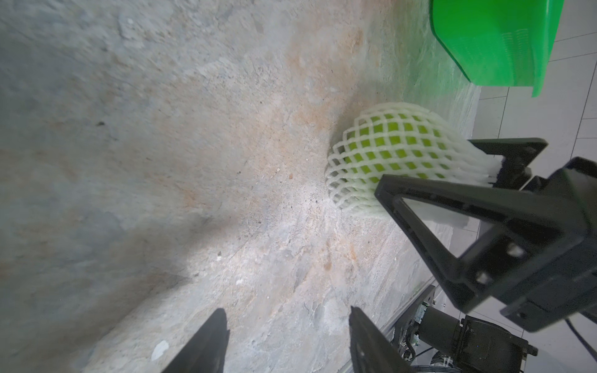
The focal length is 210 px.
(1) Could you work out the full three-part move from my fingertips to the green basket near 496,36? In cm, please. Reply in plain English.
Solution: I'd say 22 centimetres right, 13 centimetres up and 21 centimetres forward.
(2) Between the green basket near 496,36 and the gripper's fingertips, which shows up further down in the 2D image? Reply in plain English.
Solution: In the 2D image, the gripper's fingertips appear further down.
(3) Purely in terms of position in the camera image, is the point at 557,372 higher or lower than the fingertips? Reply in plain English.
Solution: In the camera image, the point at 557,372 appears lower than the fingertips.
